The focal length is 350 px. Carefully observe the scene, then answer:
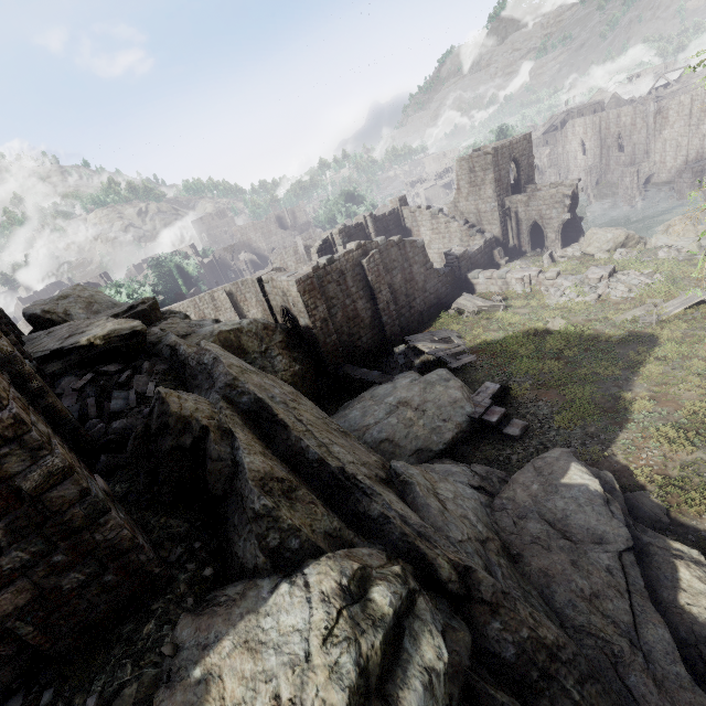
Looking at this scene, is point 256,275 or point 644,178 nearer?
point 256,275

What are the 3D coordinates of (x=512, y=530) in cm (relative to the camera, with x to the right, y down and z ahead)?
(395, 439, 876)

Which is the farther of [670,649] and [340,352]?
[340,352]

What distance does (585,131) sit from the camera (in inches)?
2242

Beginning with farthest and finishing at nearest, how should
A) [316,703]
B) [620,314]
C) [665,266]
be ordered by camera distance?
[665,266]
[620,314]
[316,703]

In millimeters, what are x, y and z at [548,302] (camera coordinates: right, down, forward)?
(12498, -3204, 22531)

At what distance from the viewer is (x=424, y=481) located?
967 cm

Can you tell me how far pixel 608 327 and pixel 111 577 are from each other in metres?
21.2

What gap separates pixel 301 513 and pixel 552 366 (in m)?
14.8

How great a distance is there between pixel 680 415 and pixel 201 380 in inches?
631

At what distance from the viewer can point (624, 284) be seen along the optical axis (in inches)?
804

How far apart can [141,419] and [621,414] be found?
15545 mm

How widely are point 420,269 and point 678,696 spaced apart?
23271 mm

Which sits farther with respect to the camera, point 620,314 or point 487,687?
point 620,314

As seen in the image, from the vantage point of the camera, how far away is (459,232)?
3250 cm

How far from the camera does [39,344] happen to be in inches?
562

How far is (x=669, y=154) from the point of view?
146 feet

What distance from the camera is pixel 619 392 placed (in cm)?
1370

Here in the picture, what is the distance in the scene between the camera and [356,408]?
54.0 ft

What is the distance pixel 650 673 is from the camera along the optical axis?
5.70 m

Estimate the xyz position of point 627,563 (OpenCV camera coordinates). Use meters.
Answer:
(5.74, 4.40, 7.39)

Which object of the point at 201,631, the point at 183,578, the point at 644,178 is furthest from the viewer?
the point at 644,178

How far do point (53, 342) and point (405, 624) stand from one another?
641 inches
